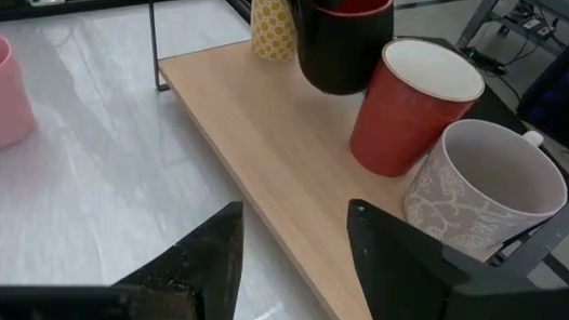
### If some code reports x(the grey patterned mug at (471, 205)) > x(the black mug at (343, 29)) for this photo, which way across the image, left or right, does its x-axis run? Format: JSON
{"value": "right"}

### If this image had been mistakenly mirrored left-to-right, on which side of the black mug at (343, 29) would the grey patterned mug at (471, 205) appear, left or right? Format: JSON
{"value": "left"}

